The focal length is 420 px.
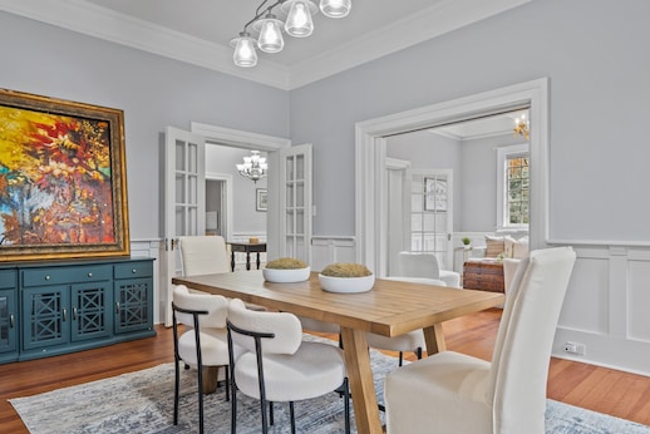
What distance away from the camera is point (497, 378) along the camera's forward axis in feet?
4.47

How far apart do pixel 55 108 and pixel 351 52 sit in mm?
2987

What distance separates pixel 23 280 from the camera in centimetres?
333

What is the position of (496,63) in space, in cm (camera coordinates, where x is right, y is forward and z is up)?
(146, 362, 131)

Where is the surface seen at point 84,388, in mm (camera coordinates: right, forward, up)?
(-1553, 2741, -1109)

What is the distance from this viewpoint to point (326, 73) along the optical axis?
511cm

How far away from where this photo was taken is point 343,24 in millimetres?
4322

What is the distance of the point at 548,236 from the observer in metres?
3.29

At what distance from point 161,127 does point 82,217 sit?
122 centimetres

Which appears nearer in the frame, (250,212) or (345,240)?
(345,240)

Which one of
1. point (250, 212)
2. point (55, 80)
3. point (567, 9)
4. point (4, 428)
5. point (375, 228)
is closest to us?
point (4, 428)

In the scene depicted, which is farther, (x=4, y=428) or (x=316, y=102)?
(x=316, y=102)

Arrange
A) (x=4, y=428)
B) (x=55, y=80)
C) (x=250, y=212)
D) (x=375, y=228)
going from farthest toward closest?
(x=250, y=212) > (x=375, y=228) > (x=55, y=80) > (x=4, y=428)

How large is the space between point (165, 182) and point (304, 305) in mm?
3156

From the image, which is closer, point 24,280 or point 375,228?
point 24,280

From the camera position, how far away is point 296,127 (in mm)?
5555

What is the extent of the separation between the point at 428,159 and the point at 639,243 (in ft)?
15.5

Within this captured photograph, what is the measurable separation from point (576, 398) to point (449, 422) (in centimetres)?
156

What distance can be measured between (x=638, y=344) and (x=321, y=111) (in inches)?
153

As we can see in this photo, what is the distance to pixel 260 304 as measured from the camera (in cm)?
199

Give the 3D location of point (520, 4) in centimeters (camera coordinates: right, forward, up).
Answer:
(159, 346, 173)

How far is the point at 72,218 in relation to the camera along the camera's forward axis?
389cm

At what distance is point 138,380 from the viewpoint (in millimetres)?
2871
